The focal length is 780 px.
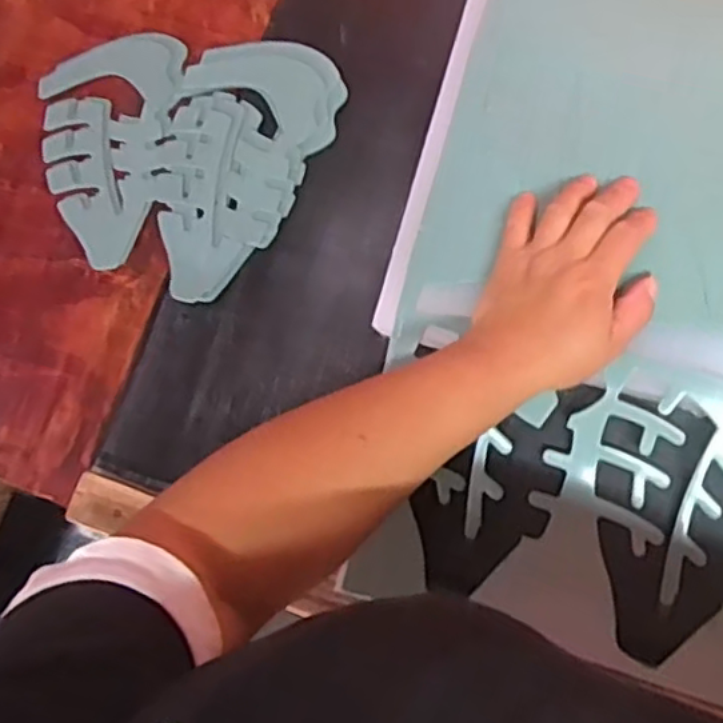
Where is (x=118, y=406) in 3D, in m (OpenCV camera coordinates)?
(-0.179, 0.030, 0.596)

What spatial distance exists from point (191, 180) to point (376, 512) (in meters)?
0.314

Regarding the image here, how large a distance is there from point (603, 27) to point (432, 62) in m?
0.120

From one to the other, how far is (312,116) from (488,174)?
15.0 centimetres

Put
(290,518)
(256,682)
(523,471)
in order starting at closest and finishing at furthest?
(256,682)
(290,518)
(523,471)

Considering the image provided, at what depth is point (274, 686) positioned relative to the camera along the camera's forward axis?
0.269 m

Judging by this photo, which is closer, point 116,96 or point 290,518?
point 290,518

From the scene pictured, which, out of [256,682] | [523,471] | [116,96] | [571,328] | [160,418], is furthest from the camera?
[116,96]

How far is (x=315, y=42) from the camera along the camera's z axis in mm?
580

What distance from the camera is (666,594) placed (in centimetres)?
45.0

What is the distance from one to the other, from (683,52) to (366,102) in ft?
0.737

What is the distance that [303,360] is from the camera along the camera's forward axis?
54.6 centimetres

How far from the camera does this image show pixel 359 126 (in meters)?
0.559

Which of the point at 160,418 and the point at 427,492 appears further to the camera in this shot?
the point at 160,418

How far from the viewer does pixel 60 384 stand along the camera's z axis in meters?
0.618

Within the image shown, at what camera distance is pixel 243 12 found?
611mm

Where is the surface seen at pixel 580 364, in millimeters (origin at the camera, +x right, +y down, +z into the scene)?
(125, 1, 436)

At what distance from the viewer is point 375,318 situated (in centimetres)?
51.0

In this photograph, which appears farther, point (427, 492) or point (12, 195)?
point (12, 195)

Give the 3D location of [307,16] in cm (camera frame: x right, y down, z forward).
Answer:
(-4.3, -27.3, 59.1)

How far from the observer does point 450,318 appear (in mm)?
501

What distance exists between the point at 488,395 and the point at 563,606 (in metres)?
0.133

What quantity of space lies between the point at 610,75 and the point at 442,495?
0.297 meters
